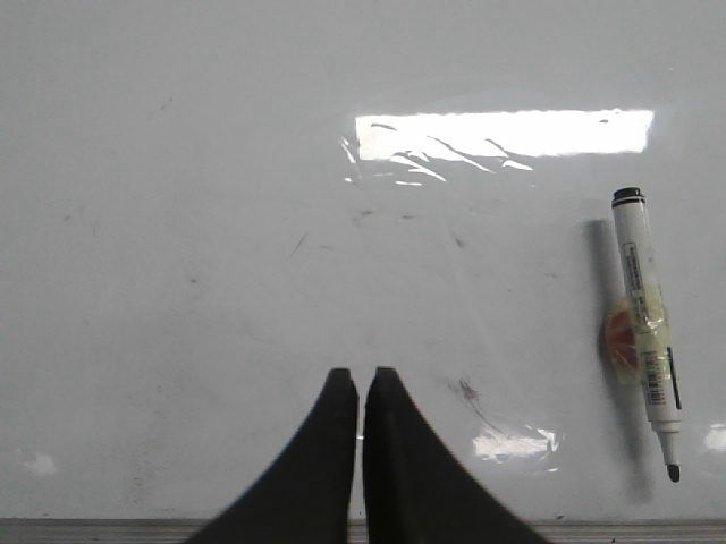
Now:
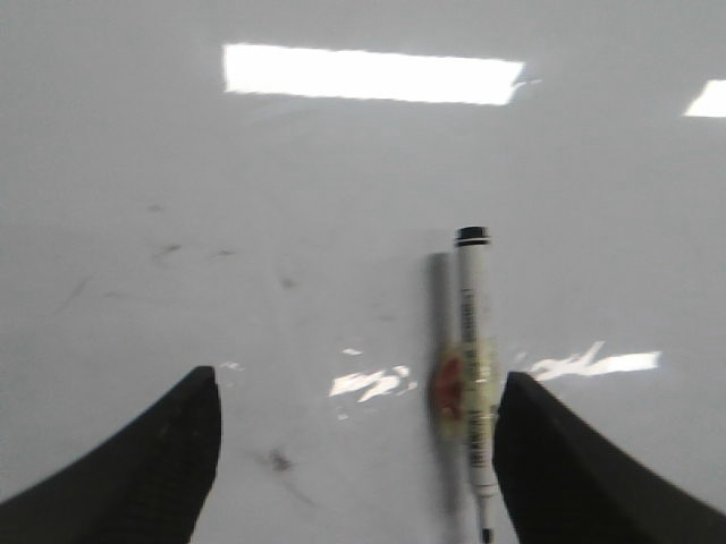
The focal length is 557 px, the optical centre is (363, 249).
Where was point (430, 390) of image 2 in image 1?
[601, 341]
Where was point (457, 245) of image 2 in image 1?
[614, 205]
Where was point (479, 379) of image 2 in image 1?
[650, 322]
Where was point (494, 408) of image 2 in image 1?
[668, 350]
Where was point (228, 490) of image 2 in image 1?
[424, 413]
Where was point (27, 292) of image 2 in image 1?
[266, 246]
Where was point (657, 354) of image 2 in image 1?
out of view
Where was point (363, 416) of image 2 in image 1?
[539, 358]
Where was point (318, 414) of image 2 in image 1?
[496, 354]
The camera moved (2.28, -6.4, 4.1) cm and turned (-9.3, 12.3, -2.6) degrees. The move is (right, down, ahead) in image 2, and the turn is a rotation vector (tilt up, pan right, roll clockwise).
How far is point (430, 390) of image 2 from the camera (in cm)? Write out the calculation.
Same point in image 1: (601, 341)
Lens distortion: small
With the camera's turn undone = (601, 341) rotated by (9.3, -12.3, 2.6) degrees = (465, 254)
Disparity in y = 254 - 390 = -136 px
Pixels from centre = 254 - 249 = 5 px
Depth = (focal length · move down - pixels from centre · move ahead) / disparity = (557 · (-6.4) - 5 · 4.1) / (-136) = (-3564.8 - 20.5) / (-136) = -3585.3 / (-136) = 26.4 cm
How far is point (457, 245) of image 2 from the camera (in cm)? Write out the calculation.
Same point in image 1: (614, 205)
Lens distortion: small
With the camera's turn undone = (614, 205) rotated by (9.3, -12.3, 2.6) degrees = (489, 127)
Disparity in y = 127 - 245 = -118 px
Pixels from centre = 127 - 249 = -122 px
Depth = (focal length · move down - pixels from centre · move ahead) / disparity = (557 · (-6.4) - (-122) · 4.1) / (-118) = (-3564.8 - (-500.2)) / (-118) = -3064.6 / (-118) = 26.0 cm
